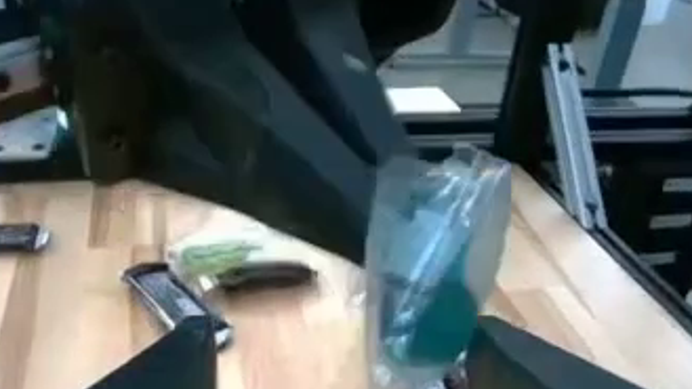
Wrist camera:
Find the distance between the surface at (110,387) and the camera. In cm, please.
7.6 cm
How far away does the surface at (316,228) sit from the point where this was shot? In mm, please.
134 mm
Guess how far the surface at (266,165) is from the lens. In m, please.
0.134 m
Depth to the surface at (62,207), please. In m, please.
0.484 m
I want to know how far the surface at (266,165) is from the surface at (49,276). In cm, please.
32.9 cm
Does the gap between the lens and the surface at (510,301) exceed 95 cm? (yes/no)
no
